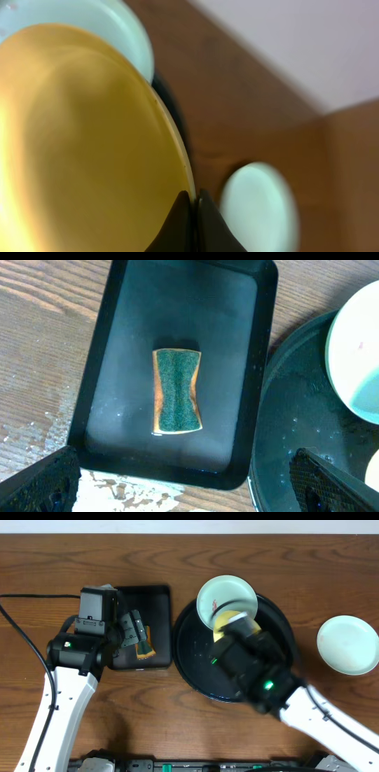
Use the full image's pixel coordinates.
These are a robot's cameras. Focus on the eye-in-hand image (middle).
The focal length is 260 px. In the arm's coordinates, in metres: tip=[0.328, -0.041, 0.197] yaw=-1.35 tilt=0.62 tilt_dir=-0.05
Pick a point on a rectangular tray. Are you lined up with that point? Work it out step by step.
Rectangular tray: at (113, 347)
Where the gripper would land if lowered vertically: (151, 425)
Gap right in the image ≈ -0.046 m
Gap up in the image ≈ 0.089 m
Image right, in the arm's axes = (cos(yaw), sin(yaw)) = (cos(-1.35), sin(-1.35)) = (0.219, -0.976)
Image up, in the arm's axes = (-sin(yaw), cos(yaw)) = (0.976, 0.219)
Move = gap right · image right + gap up · image up = -0.046 · (0.219, -0.976) + 0.089 · (0.976, 0.219) = (0.077, 0.064) m
New position = tip + move = (0.328, -0.041) + (0.077, 0.064) = (0.405, 0.023) m
Distance to move = √(0.077² + 0.064²) = 0.100 m
Lined up (within 0.02 m)? 0.100 ≥ 0.02, so no
